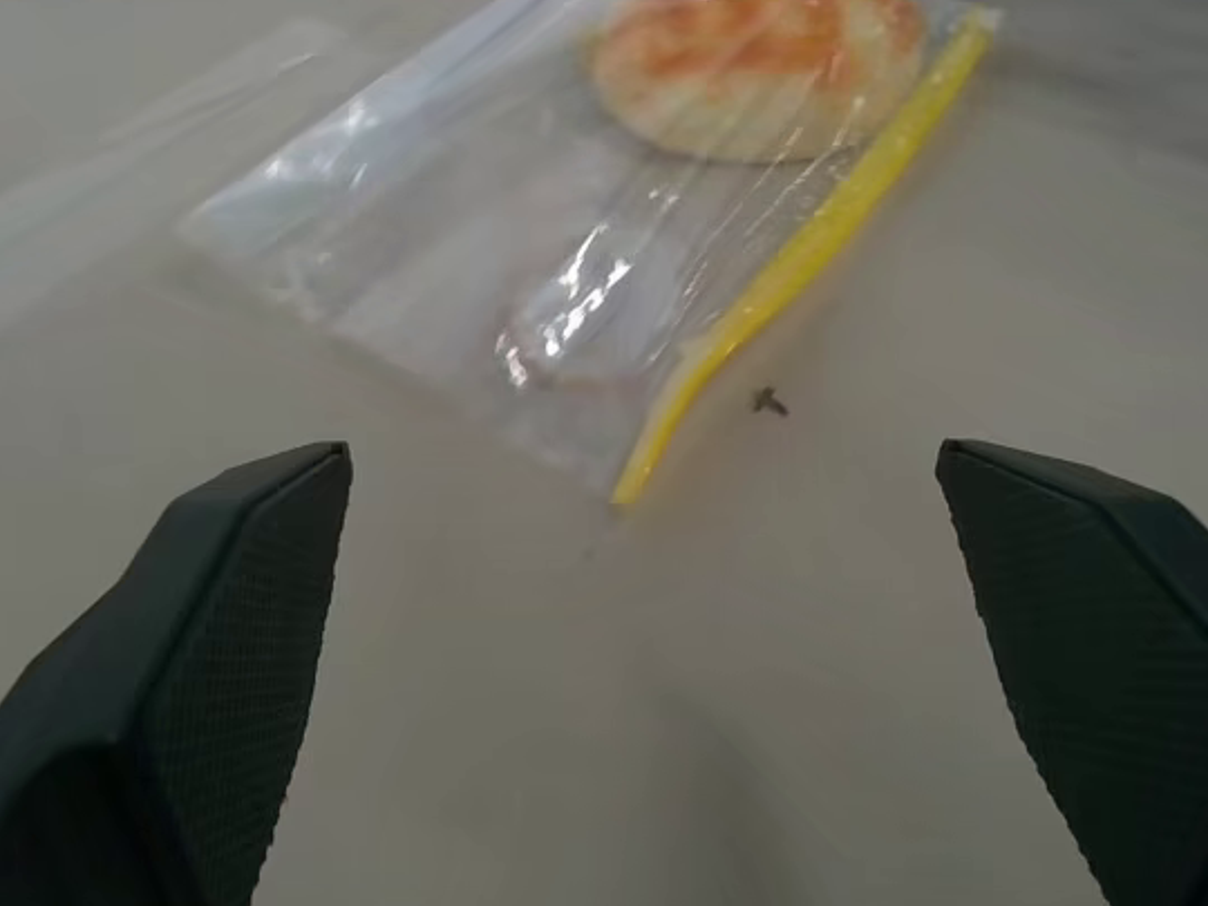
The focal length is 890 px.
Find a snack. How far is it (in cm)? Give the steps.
Pixel: (759, 48)
Edge pixels: (591, 49), (922, 49)
Apparent size = 922 - 591 = 331 px
Real size ~ 9.6 cm
Distance = focal length * real size / apparent size = 890 * 9.6 / 331 = 25.8 cm
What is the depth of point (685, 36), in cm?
25.2
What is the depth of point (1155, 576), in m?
0.067
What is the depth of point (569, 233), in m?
0.218
